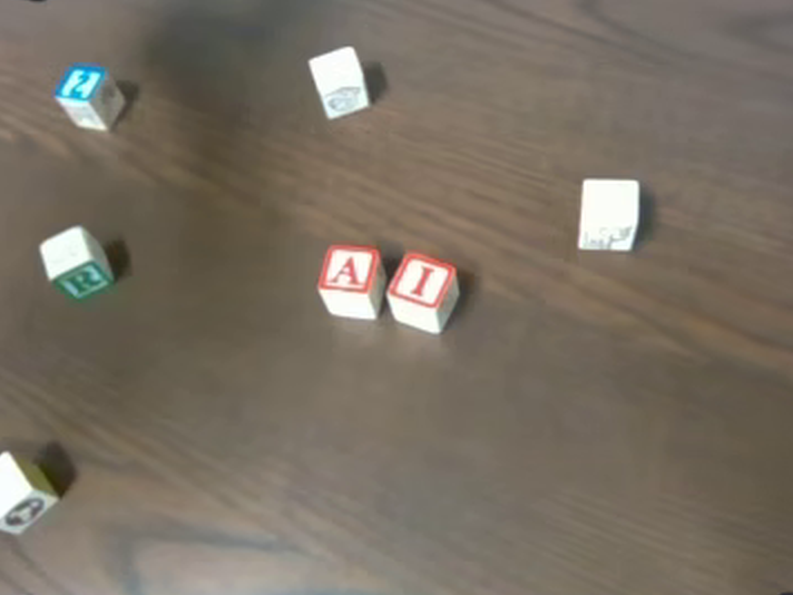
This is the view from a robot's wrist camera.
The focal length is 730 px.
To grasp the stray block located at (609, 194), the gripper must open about 31 mm.
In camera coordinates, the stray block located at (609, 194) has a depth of 406 mm.
